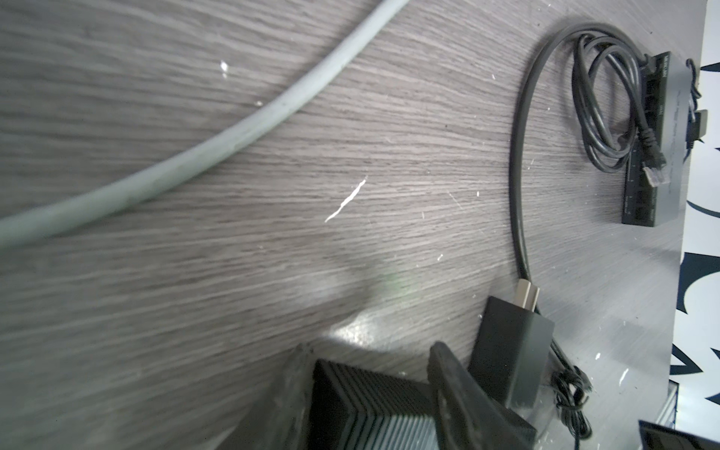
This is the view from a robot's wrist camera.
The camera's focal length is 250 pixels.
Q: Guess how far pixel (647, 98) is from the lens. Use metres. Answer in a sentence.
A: The depth of pixel (647, 98) is 0.250 m.
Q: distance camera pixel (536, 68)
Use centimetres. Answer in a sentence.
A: Pixel (536, 68) has a depth from the camera of 15.7 cm.
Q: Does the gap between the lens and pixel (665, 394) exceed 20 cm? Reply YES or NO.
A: YES.
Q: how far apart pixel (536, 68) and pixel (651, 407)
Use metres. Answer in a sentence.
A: Measured point to point, pixel (536, 68) and pixel (651, 407) are 0.596 m apart.
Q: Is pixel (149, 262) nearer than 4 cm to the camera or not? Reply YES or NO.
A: NO.
